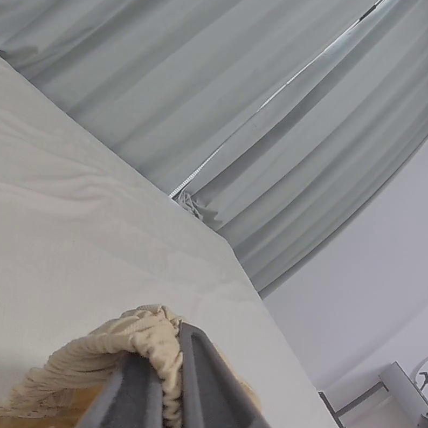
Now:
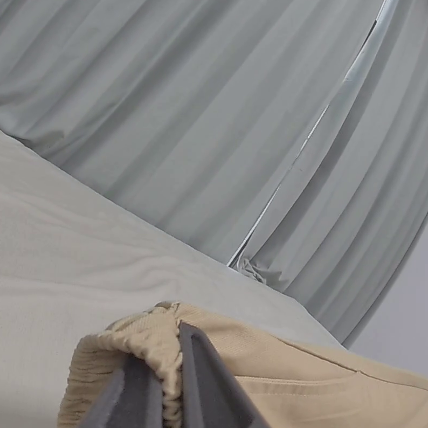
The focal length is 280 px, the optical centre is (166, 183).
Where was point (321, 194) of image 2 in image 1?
[269, 152]
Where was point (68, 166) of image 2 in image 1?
[38, 81]
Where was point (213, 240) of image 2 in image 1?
[160, 171]
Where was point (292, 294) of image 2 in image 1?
[224, 235]
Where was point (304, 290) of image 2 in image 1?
[235, 235]
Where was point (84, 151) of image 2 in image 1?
[54, 68]
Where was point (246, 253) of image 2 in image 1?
[188, 189]
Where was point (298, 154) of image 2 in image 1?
[257, 111]
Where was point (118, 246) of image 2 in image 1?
[66, 161]
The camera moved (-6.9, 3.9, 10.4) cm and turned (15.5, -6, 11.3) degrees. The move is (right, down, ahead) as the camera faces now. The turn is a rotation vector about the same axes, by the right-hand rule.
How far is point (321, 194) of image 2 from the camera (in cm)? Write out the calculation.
In image 1: (269, 152)
Lens distortion: too large to triangulate
Estimated depth ≈ 124.6 cm
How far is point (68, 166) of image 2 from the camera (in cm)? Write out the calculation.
In image 1: (38, 81)
Lens distortion: too large to triangulate
Estimated depth ≈ 98.5 cm
